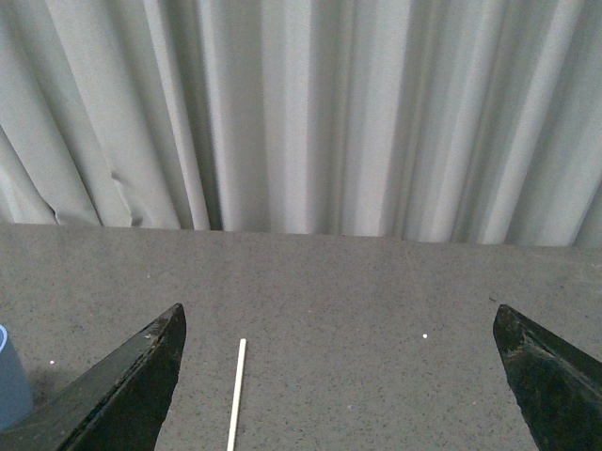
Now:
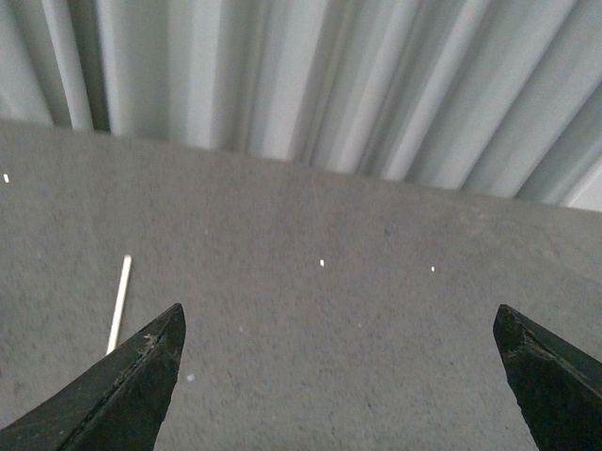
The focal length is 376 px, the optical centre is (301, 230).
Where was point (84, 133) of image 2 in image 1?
[203, 232]
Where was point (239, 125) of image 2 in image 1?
[331, 209]
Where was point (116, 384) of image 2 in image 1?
on the gripper
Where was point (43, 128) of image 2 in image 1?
[173, 231]
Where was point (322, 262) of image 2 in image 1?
[425, 335]
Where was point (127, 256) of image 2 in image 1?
[242, 338]
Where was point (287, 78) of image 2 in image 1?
[371, 162]
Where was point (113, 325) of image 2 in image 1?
[233, 403]
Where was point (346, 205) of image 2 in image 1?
[444, 274]
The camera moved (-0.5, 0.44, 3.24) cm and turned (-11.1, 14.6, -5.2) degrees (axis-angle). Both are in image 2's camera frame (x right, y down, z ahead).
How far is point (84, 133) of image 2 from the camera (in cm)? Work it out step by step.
In image 1: (203, 232)
Lens distortion: small
With the camera's turn undone = (203, 232) rotated by (11.1, -14.6, 5.2) degrees = (91, 139)
Parallax in x = 91 - 84 = 7 px, too small to triangulate
Depth ≈ 56.6 cm
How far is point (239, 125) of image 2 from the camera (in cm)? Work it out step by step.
In image 1: (331, 209)
Lens distortion: small
With the camera's turn undone = (331, 209) rotated by (11.1, -14.6, 5.2) degrees = (239, 132)
Parallax in y = 132 - 125 = 7 px, too small to triangulate
Depth ≈ 65.1 cm
